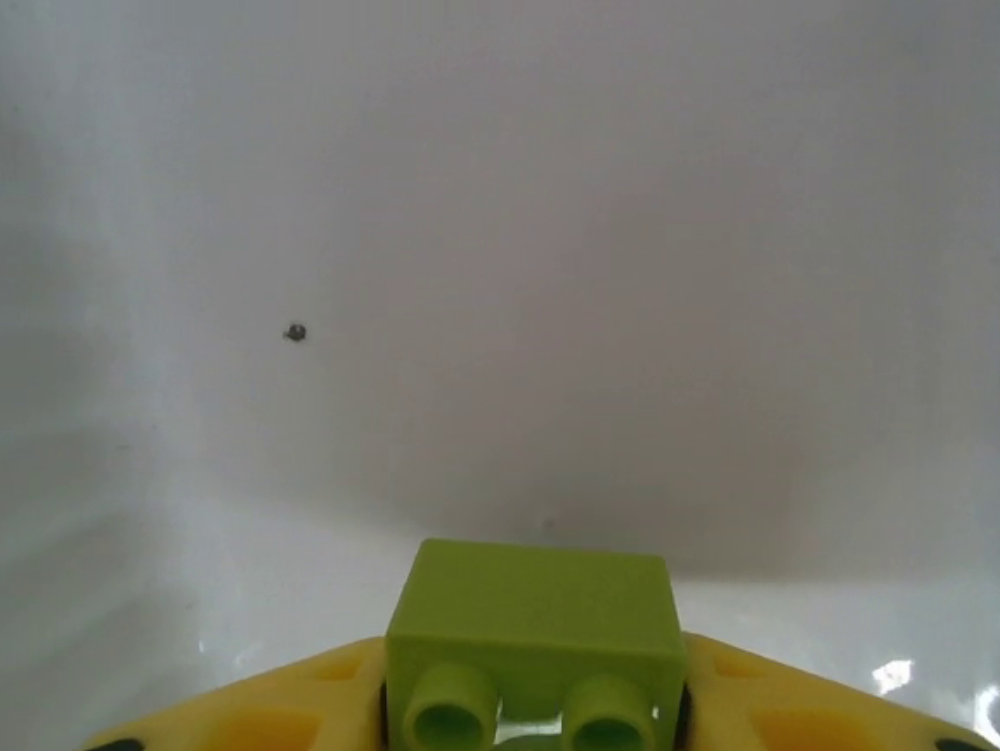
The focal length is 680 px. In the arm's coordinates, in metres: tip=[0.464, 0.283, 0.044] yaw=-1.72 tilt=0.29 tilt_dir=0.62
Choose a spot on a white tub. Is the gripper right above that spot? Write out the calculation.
White tub: pixel (697, 281)
Going straight down, the gripper lands at: (536, 665)
Error right in the image: about 0.019 m
Error up in the image: about 0.050 m
Image right, in the arm's axes = (cos(yaw), sin(yaw)) = (cos(-1.72), sin(-1.72)) = (-0.149, -0.989)
Image up, in the arm's axes = (-sin(yaw), cos(yaw)) = (0.989, -0.149)
Move = error right * image right + error up * image up = 0.019 * (-0.149, -0.989) + 0.050 * (0.989, -0.149) = (0.047, -0.026) m
Target = tip + move = (0.464, 0.283) + (0.047, -0.026) = (0.511, 0.257) m
Length of the move = sqrt(0.047^2 + (-0.026)^2) = 0.054 m
Lined up (within 0.02 m)? 0.054 >= 0.02, so no
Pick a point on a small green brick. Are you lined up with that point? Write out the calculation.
Small green brick: pixel (513, 640)
Going straight down, the gripper lands at: (536, 665)
Error right in the image: about 0.002 m
Error up in the image: about 0.016 m
Image right, in the arm's axes = (cos(yaw), sin(yaw)) = (cos(-1.72), sin(-1.72)) = (-0.149, -0.989)
Image up, in the arm's axes = (-sin(yaw), cos(yaw)) = (0.989, -0.149)
Move = error right * image right + error up * image up = 0.002 * (-0.149, -0.989) + 0.016 * (0.989, -0.149) = (0.016, -0.004) m
Target = tip + move = (0.464, 0.283) + (0.016, -0.004) = (0.480, 0.279) m
Length of the move = sqrt(0.016^2 + (-0.004)^2) = 0.016 m
Lined up (within 0.02 m)? 0.016 < 0.02, so yes
